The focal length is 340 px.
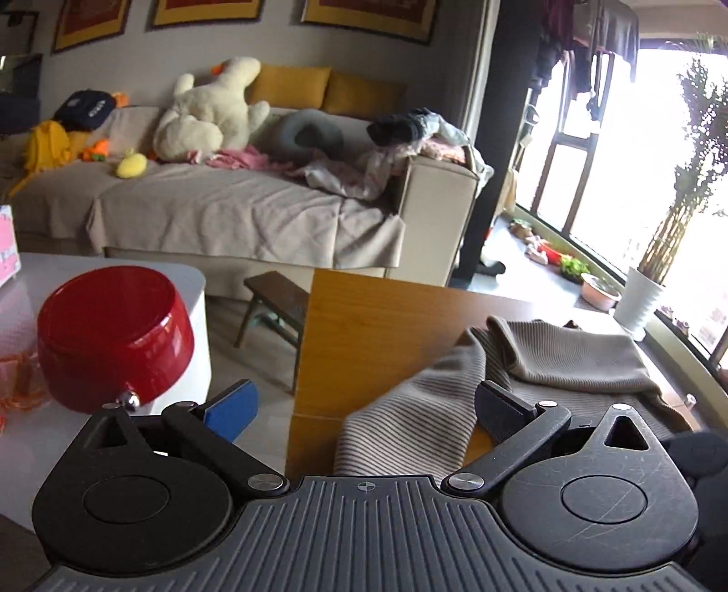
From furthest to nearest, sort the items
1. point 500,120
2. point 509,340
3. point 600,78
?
point 600,78 > point 500,120 > point 509,340

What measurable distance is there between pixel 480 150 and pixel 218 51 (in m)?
1.45

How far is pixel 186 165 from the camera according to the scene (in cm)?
117.2

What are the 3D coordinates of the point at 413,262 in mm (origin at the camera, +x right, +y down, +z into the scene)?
(160, -132, 1124)

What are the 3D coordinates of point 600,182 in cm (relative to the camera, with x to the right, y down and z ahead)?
(210.5, -107.2, 238.1)

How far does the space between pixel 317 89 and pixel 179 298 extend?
1438mm

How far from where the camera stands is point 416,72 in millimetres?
1470

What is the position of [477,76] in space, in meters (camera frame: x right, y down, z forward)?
(0.472, -0.945, 1.142)

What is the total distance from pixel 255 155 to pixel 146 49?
43.48 inches

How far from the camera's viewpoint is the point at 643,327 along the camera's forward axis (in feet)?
5.26

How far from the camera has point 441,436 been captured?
236 mm

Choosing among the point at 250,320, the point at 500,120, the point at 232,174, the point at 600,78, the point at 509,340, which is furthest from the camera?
the point at 600,78

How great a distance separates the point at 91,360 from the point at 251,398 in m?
0.30

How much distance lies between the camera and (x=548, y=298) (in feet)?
6.40

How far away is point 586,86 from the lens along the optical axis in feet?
6.52

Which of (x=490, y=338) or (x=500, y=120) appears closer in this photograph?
(x=490, y=338)

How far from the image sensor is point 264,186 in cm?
107.2

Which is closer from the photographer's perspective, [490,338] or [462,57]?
[490,338]

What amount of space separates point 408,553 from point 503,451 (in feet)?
0.13

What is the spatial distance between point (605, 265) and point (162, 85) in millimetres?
3299

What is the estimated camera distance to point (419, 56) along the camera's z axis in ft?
4.68

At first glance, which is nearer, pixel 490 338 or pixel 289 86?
pixel 490 338

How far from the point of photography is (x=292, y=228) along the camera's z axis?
3.330 ft
